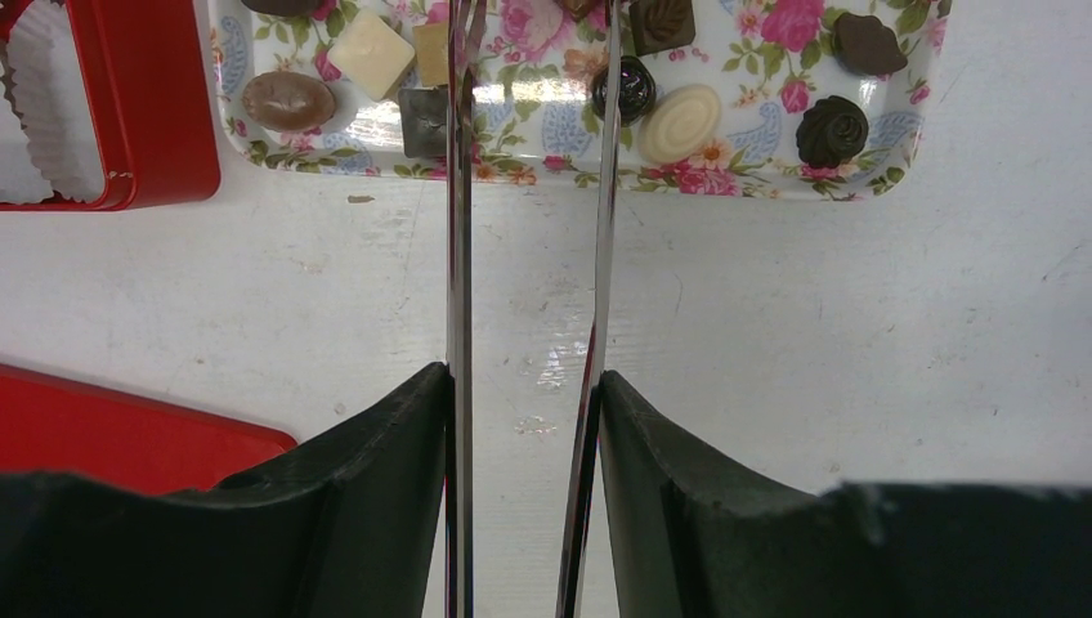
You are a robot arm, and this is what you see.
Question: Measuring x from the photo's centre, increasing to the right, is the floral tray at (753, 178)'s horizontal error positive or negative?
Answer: positive

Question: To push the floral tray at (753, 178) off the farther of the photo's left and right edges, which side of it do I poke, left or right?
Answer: right

